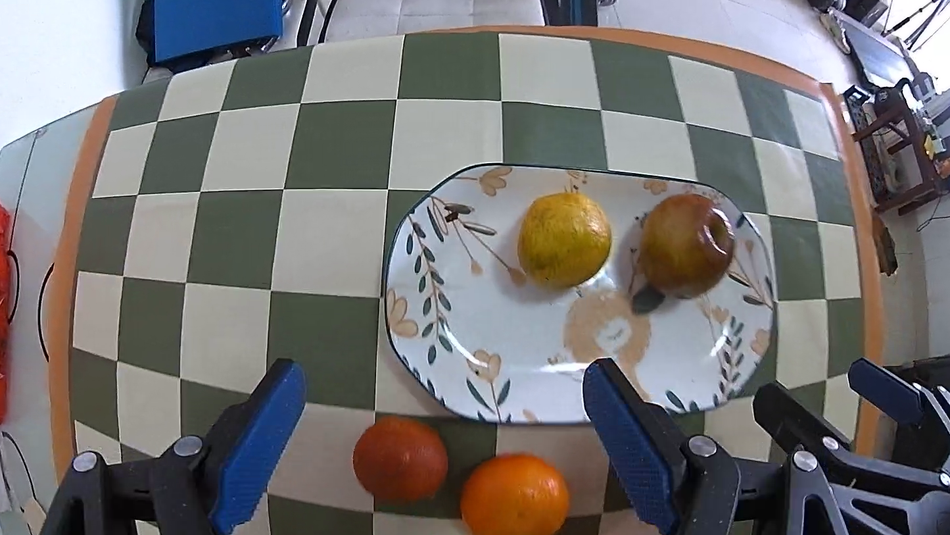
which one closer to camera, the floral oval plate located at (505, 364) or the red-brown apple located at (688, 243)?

red-brown apple

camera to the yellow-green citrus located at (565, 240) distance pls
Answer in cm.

20.2

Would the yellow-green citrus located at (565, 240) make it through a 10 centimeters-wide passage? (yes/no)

Yes.

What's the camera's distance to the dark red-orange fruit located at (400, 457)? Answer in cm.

19.0

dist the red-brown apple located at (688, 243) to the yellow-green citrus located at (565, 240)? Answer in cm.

7.4

